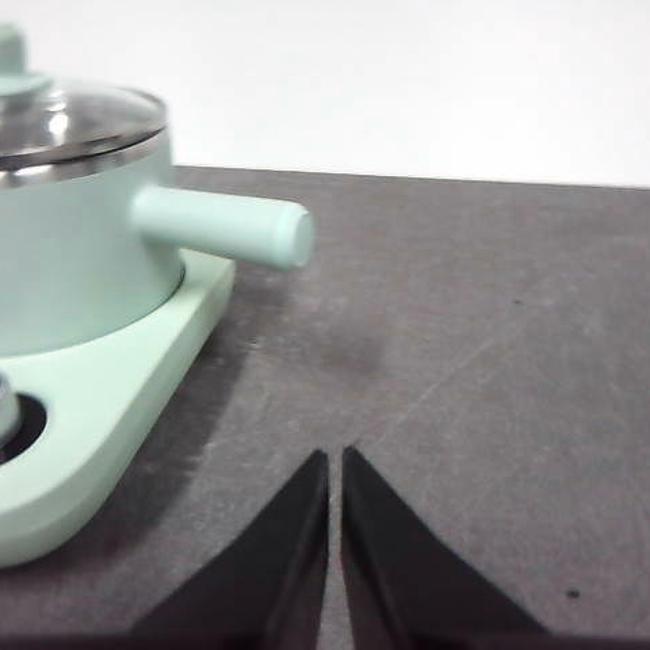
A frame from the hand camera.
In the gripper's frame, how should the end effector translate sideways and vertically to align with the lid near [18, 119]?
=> The gripper should go 138 mm left and 58 mm up.
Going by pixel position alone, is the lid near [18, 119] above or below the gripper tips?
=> The lid near [18, 119] appears above the gripper tips in the picture.
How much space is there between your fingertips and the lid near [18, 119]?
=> I estimate 234 mm.
